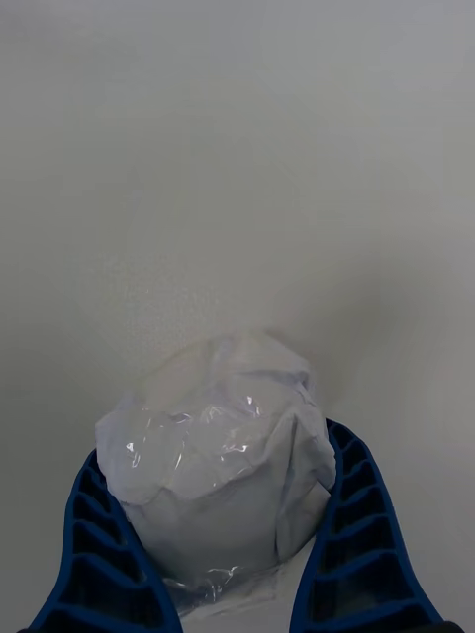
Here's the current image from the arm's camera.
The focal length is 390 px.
> Say the depth of pixel 107,263.
around 0.151 metres
> Which sits closer to the camera, pixel 291,399 or pixel 195,24, in this frame?
pixel 291,399
> What's the distance to pixel 136,364 from the camera position?
around 0.148 metres
> Pixel 238,171 to pixel 136,364, how far?
around 0.085 metres
> depth of pixel 238,171
around 0.152 metres
> Range to pixel 322,249?
around 0.149 metres
